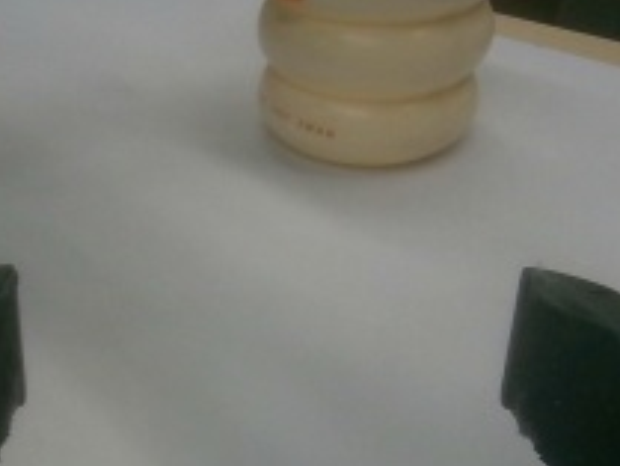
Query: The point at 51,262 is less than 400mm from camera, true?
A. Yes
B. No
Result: A. Yes
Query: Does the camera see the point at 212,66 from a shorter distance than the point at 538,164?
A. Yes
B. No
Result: B. No
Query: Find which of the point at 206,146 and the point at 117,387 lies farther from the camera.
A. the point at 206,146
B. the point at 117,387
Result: A. the point at 206,146
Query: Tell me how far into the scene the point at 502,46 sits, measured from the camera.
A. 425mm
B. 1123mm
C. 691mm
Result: A. 425mm
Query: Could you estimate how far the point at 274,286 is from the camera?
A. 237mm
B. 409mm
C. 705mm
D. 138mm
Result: A. 237mm
